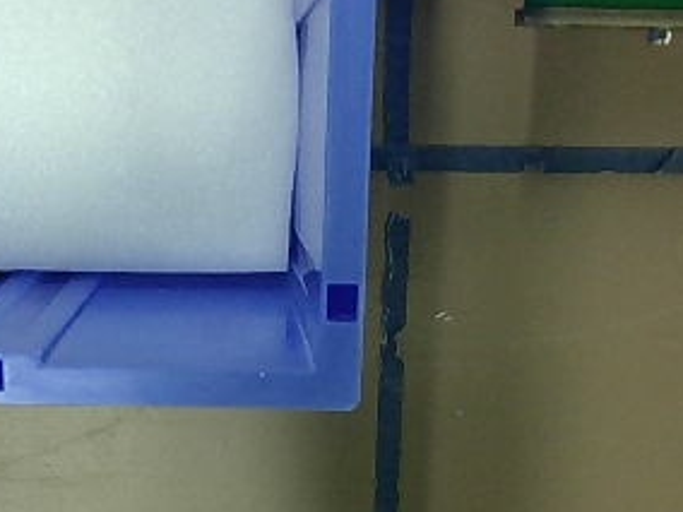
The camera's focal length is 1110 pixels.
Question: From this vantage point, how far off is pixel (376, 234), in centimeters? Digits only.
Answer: 43.4

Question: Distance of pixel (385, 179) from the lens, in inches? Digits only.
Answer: 17.0

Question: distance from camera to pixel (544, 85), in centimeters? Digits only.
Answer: 43.0

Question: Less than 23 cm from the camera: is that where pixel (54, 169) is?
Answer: Nope.

